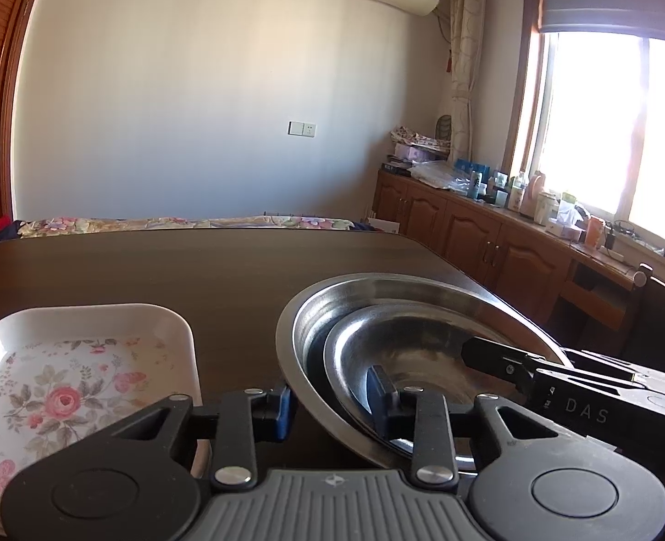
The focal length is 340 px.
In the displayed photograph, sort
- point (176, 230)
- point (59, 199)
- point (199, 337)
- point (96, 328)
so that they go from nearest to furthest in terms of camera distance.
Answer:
1. point (96, 328)
2. point (199, 337)
3. point (176, 230)
4. point (59, 199)

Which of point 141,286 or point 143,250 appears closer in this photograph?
point 141,286

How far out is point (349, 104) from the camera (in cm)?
206.1

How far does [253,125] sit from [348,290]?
199.6cm

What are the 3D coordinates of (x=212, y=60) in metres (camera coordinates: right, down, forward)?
(-0.705, -1.253, 1.656)

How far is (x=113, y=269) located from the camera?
0.30m

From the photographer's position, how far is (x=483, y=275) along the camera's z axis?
145.9 centimetres

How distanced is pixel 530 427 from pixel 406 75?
8.270 feet

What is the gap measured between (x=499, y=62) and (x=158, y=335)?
2296 mm

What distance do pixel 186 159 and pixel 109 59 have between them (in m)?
0.86

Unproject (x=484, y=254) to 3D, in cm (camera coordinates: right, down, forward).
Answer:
(69.1, -8.2, 144.4)

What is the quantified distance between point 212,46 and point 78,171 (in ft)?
3.57

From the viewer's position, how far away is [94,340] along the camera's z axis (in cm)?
17.7

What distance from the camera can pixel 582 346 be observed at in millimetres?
1150

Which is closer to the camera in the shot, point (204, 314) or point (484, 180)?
point (204, 314)

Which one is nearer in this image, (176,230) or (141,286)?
(141,286)

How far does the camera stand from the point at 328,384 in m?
0.14

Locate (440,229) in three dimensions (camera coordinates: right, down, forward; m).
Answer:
(0.572, -0.223, 1.747)

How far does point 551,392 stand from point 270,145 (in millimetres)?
2112

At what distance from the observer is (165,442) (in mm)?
66

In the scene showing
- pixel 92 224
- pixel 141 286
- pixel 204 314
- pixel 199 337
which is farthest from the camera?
pixel 92 224

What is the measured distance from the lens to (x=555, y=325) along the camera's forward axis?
1.12m

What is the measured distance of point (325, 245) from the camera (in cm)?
44.9
